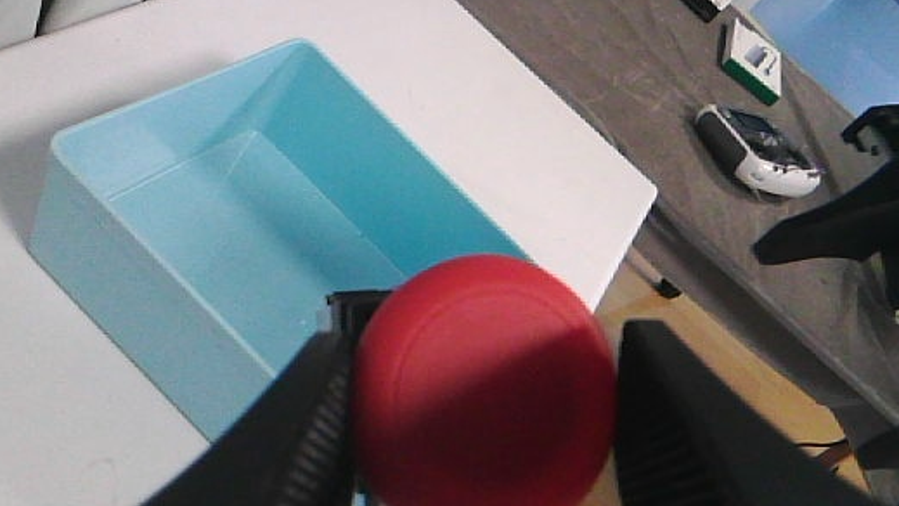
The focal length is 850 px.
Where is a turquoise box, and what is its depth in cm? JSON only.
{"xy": [255, 191], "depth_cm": 67.4}
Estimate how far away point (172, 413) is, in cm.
52.8
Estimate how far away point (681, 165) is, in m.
1.14
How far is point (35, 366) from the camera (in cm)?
50.0
